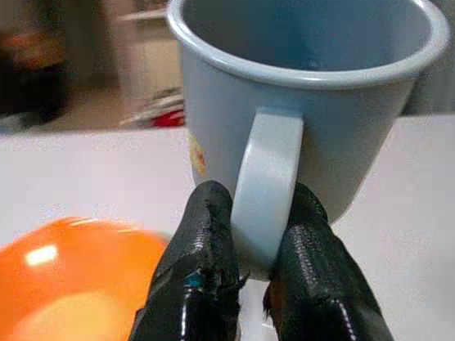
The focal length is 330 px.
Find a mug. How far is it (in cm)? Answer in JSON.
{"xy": [303, 60], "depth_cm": 15.2}
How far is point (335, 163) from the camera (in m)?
0.10
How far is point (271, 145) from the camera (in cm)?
7.8
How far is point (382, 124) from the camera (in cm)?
9.8
